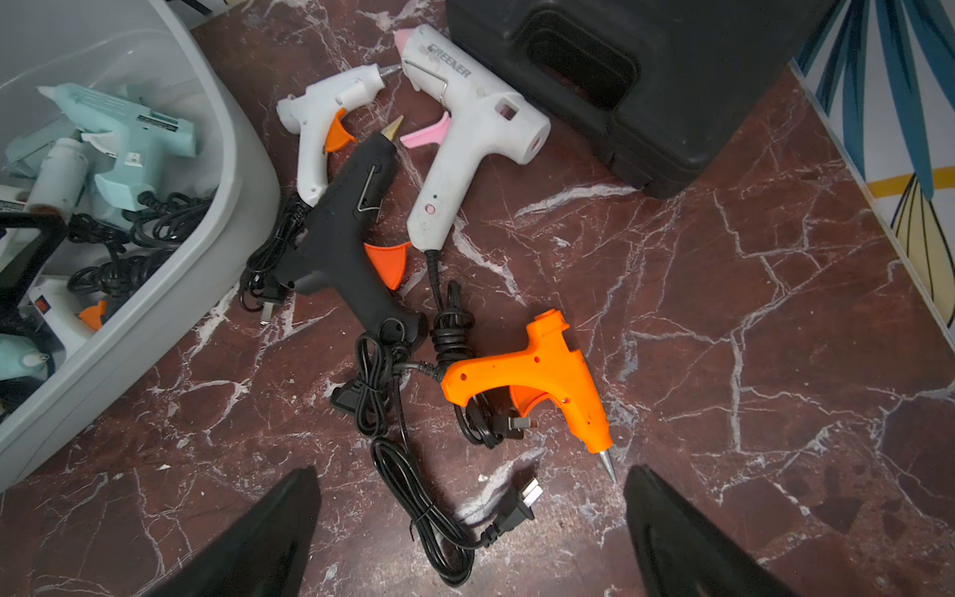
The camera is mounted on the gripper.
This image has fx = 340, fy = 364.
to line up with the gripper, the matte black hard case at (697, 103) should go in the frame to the left.
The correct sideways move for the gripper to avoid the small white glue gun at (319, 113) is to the right.
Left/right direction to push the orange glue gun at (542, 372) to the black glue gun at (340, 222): left.
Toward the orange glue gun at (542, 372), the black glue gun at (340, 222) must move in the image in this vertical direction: down.
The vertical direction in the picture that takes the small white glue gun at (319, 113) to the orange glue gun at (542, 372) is down.
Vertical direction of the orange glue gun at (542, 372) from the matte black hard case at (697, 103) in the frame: down
